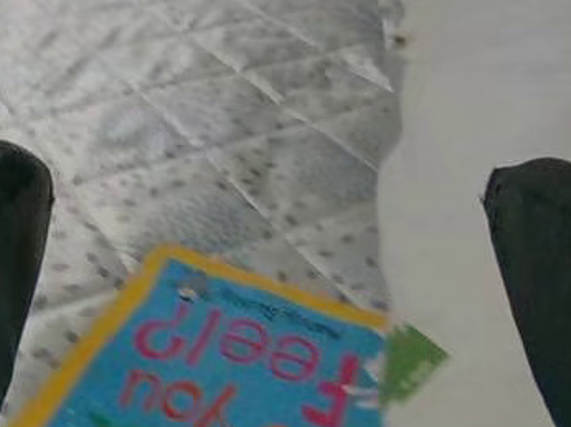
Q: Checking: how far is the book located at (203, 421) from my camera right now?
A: Looks like 301 mm.
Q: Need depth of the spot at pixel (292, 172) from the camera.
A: It's roughly 461 mm from the lens.
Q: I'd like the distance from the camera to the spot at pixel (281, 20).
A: Approximately 677 mm.
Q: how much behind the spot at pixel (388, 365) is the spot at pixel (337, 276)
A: The gap is 141 mm.
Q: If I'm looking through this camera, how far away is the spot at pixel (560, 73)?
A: It's about 292 mm away.
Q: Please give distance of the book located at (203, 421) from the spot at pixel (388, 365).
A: About 99 mm, straight-line.
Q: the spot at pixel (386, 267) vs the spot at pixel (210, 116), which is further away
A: The farther one is the spot at pixel (210, 116).
